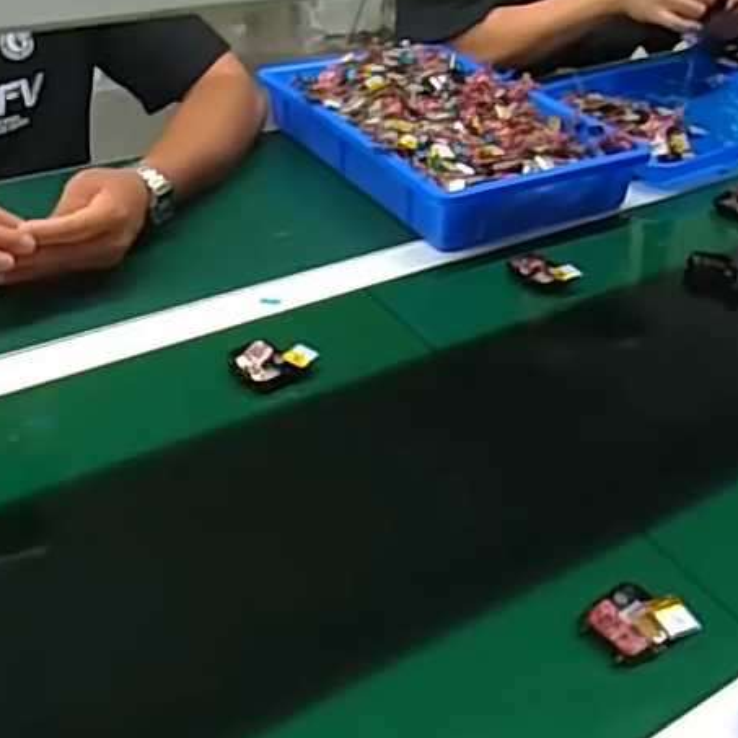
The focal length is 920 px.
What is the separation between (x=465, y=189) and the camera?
2.527 feet

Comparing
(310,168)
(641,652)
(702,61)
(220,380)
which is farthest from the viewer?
(702,61)

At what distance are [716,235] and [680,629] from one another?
504 millimetres

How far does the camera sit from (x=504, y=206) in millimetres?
798

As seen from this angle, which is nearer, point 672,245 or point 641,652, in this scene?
point 641,652

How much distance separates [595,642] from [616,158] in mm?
506

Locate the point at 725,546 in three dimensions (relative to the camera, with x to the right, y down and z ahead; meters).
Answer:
(0.202, 0.100, 0.532)

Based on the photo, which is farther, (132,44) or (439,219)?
(132,44)

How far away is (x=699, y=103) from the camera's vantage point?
1.110 m

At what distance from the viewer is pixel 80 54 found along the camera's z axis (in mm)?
913

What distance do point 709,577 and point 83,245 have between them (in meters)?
0.483

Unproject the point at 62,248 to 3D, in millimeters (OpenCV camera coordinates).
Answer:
(-229, -91, 676)

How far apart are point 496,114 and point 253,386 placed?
458 millimetres

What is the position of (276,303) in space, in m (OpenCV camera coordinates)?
(-0.073, -0.052, 0.717)

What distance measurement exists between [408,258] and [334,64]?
13.40 inches

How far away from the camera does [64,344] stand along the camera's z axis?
0.652m

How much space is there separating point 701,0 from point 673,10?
0.031 meters

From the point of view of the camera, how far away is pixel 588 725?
459 mm

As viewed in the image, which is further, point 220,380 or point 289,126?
point 289,126

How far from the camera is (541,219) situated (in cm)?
83.6

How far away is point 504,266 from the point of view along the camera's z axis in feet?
2.579

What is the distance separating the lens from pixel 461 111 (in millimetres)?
940

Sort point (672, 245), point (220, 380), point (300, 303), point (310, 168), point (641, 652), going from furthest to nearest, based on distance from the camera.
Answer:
point (310, 168) > point (672, 245) > point (300, 303) > point (220, 380) > point (641, 652)
